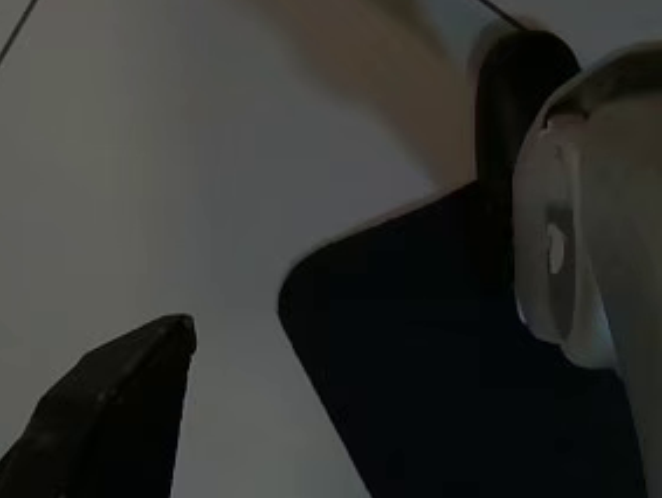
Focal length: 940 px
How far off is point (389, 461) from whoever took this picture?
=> About 654 mm
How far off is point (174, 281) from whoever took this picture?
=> About 634 mm
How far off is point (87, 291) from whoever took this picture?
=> About 636 mm
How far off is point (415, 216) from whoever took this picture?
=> About 618 mm
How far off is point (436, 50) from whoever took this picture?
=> About 596 mm
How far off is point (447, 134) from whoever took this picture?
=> About 606 mm
